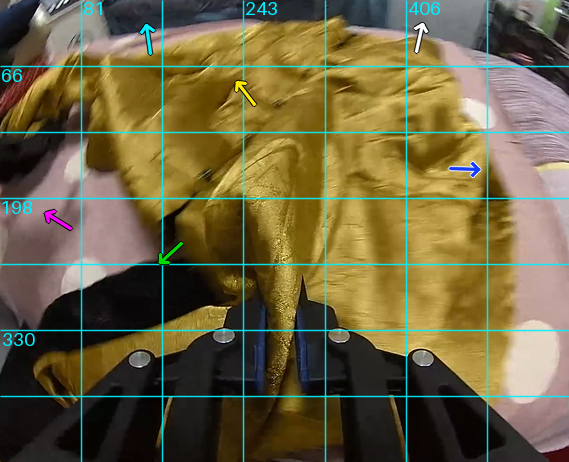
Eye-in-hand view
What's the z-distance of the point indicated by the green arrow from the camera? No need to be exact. 214 millimeters.
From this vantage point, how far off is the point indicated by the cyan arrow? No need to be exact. 1038 millimeters.
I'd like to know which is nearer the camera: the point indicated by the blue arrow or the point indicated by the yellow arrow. The point indicated by the blue arrow.
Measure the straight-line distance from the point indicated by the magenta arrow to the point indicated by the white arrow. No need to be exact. 1633 millimeters.
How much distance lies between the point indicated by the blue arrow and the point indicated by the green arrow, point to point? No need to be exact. 289 millimeters.
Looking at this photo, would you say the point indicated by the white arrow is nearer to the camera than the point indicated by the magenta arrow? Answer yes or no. No.
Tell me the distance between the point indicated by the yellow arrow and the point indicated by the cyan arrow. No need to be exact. 1351 millimeters.
